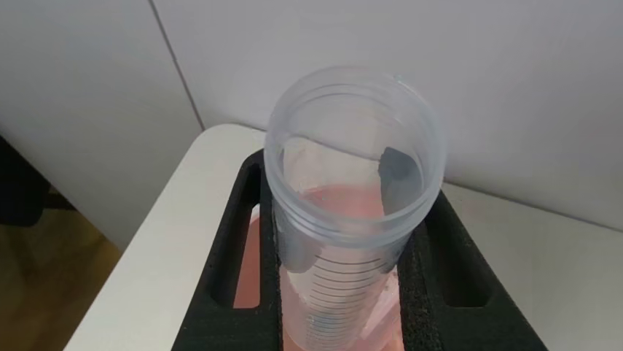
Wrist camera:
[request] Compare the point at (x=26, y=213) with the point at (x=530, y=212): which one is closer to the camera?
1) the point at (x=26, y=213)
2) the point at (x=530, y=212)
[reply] 2)
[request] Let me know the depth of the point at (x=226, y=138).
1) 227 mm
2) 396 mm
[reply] 2)
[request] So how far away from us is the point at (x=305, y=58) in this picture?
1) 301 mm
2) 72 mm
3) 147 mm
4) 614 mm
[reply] 1)
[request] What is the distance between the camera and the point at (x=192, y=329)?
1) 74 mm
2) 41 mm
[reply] 1)
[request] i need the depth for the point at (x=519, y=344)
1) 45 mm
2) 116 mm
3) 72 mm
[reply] 3)
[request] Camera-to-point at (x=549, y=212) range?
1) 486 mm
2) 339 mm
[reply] 2)
